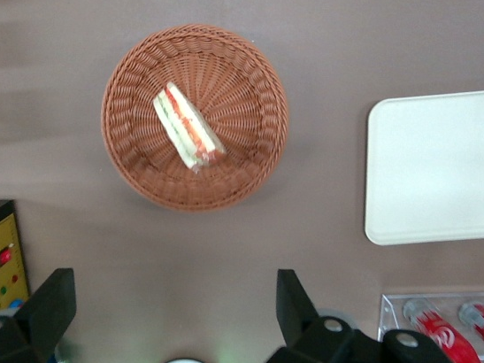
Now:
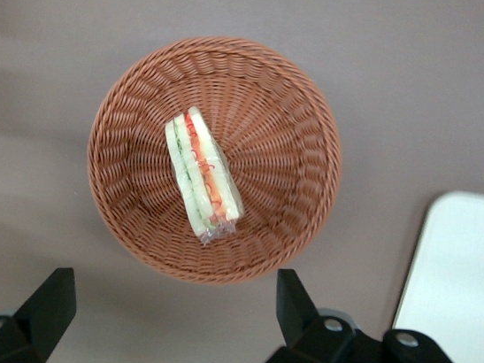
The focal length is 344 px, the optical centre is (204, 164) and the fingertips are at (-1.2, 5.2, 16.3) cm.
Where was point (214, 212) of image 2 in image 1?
[198, 149]
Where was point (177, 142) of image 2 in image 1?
[163, 110]
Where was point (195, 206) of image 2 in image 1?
[184, 149]
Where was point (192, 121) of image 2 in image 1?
[170, 92]
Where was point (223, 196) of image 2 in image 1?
[201, 137]
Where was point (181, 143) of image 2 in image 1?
[167, 110]
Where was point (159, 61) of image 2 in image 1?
[136, 55]
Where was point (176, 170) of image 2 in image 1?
[167, 129]
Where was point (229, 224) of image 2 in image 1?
[210, 154]
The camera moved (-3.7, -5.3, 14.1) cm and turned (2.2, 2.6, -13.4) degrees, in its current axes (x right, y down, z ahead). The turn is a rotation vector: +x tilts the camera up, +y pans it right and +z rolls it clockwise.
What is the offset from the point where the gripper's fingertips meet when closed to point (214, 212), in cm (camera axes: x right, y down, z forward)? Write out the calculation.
Same point in image 1: (198, 149)
Lens distortion: small
Without the rotation = (198, 149) rotated by (-2.2, -2.6, 13.4) degrees = (185, 159)
Disparity in y = 159 − 212 = -53 px
Pixels from centre = 159 − 164 = -5 px
Depth = (focal length × move down − pixels from centre × move ahead) ÷ disparity = (344 × (-5.3) − (-5) × 14.1) ÷ (-53) = (-1823.2 − (-70.5)) ÷ (-53) = -1752.7 ÷ (-53) = 33.1 cm
Right of the camera = (x − centre x) × depth ÷ focal length = (214 − 204) × 33.1 ÷ 344 = 1.0 cm
Down from the camera = (y − centre y) × depth ÷ focal length = (212 − 164) × 33.1 ÷ 344 = 4.6 cm
From the fingertips = (right, down, depth) − fingertips = (1.0, 4.6, 33.1) − (-1.2, 5.2, 16.3) = (2.2, -0.6, 16.8) cm
Between the fingers? no
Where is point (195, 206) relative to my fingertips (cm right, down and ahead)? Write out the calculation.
Same point in image 1: (184, 149)
Lens distortion: small
Without the rotation = (184, 149) rotated by (-2.2, -2.6, 13.4) degrees = (171, 156)
Disparity in y = 156 − 206 = -50 px
Pixels from centre = 156 − 164 = -8 px
Depth = (focal length × move down − pixels from centre × move ahead) ÷ disparity = (344 × (-5.3) − (-8) × 14.1) ÷ (-50) = (-1823.2 − (-112.8)) ÷ (-50) = -1710.4 ÷ (-50) = 34.2 cm
Right of the camera = (x − centre x) × depth ÷ focal length = (195 − 204) × 34.2 ÷ 344 = -0.9 cm
Down from the camera = (y − centre y) × depth ÷ focal length = (206 − 164) × 34.2 ÷ 344 = 4.2 cm
From the fingertips = (right, down, depth) − fingertips = (-0.9, 4.2, 34.2) − (-1.2, 5.2, 16.3) = (0.3, -1.0, 17.9) cm
Between the fingers? no
